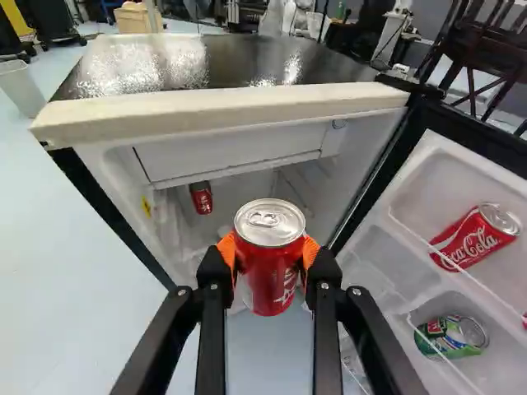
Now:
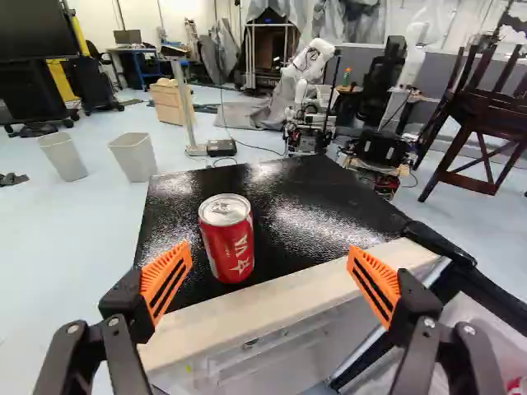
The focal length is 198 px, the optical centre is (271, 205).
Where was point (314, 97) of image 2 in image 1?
[305, 29]
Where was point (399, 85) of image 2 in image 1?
[395, 10]
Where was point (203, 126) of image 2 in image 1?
hidden
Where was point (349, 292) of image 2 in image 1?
[314, 100]
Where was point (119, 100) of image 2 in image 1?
[81, 34]
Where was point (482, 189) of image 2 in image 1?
hidden
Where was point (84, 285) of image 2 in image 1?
[57, 213]
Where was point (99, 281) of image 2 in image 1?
[73, 210]
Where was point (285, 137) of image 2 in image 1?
hidden
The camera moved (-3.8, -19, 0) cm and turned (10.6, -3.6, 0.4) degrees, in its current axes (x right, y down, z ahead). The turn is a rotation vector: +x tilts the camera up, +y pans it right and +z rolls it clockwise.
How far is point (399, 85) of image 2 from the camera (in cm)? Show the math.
Same point in image 1: (395, 10)
Lens distortion: too large to triangulate
Depth by eye ≈ 147.3 cm
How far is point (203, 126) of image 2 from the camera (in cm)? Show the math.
Same point in image 1: hidden, so can't triangulate
Depth by eye ≈ 326.9 cm
